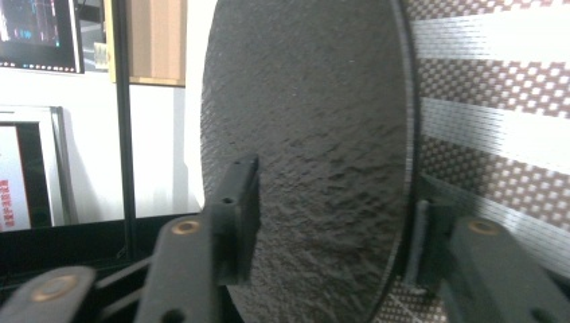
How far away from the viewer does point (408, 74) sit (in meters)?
0.070

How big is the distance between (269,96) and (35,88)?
1289mm

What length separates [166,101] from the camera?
1.327 m

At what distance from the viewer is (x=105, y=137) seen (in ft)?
3.961

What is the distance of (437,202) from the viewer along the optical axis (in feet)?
0.219

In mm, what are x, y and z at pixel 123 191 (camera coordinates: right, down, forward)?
(-630, 116, 1125)

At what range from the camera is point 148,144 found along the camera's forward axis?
53.59 inches

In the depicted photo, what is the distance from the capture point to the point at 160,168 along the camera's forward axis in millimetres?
1418

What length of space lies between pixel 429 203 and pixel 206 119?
0.200m

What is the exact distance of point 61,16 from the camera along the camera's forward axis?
1350mm

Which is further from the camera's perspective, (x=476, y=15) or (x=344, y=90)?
(x=344, y=90)

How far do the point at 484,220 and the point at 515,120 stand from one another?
2.5 cm

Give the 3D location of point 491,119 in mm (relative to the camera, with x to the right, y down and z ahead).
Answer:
(53, -11, 74)

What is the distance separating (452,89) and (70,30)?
5.857 ft

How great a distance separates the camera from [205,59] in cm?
22.3

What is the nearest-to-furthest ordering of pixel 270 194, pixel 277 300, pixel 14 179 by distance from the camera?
pixel 277 300
pixel 270 194
pixel 14 179

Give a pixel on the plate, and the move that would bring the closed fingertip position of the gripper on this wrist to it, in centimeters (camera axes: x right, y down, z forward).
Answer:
(309, 147), offset (0.1, -1.4, 1.7)

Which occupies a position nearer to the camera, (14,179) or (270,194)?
(270,194)
